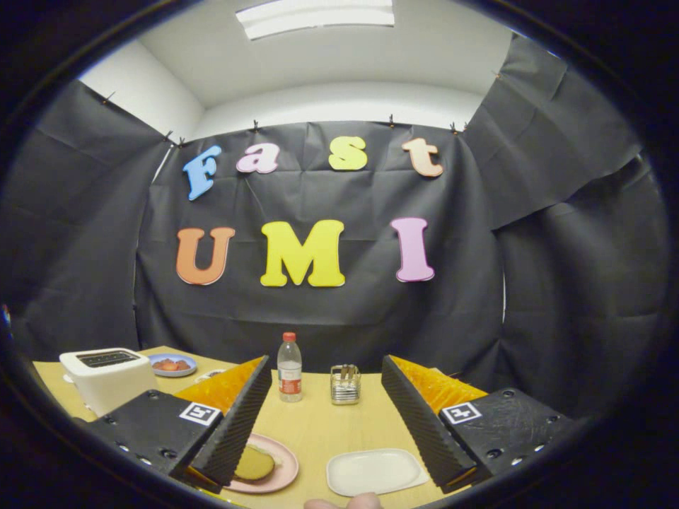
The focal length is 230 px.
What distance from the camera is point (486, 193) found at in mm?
920

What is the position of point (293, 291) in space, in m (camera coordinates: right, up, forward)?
(-0.185, -0.172, 0.902)

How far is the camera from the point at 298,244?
94.6 cm

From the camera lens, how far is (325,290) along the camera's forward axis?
0.907 metres

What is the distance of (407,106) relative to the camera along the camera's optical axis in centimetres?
129.8

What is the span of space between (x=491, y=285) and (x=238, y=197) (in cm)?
125.1

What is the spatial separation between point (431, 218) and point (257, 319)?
2.936ft

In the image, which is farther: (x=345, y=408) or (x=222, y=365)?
(x=222, y=365)

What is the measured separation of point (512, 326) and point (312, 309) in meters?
0.881

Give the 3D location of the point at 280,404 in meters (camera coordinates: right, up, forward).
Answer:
(-0.151, -0.445, 0.448)

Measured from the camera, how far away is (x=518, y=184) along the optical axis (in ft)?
2.250

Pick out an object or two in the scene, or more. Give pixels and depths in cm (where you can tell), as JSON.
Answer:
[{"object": "white tray", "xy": [375, 471]}, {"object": "water bottle", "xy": [289, 367]}, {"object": "pink plate", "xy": [281, 472]}, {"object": "blue dish", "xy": [174, 364], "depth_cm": 53.0}, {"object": "little wire holder", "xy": [344, 384]}, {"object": "bread", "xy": [254, 464]}]

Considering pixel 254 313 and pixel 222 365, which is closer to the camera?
pixel 222 365

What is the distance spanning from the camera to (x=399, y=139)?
1.053 metres

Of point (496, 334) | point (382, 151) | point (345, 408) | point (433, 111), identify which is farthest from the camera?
point (433, 111)

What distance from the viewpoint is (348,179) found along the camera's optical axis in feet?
3.284

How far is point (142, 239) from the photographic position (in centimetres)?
83.4

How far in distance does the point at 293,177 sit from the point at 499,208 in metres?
0.981
